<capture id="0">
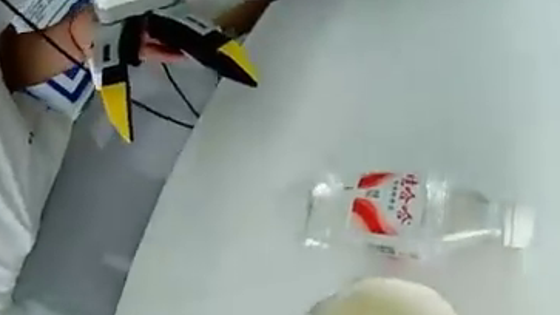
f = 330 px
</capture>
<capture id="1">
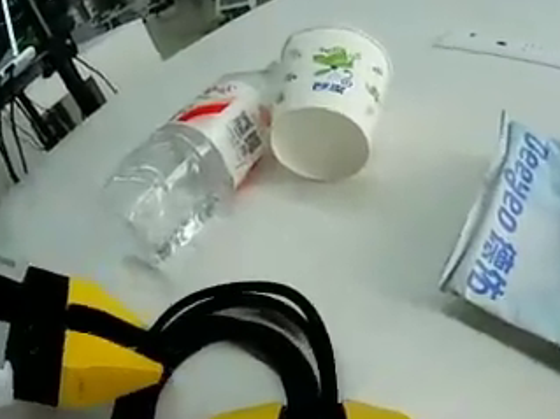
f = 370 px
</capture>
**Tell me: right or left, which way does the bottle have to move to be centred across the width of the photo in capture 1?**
Right.

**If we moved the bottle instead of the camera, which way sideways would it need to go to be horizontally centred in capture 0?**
Left.

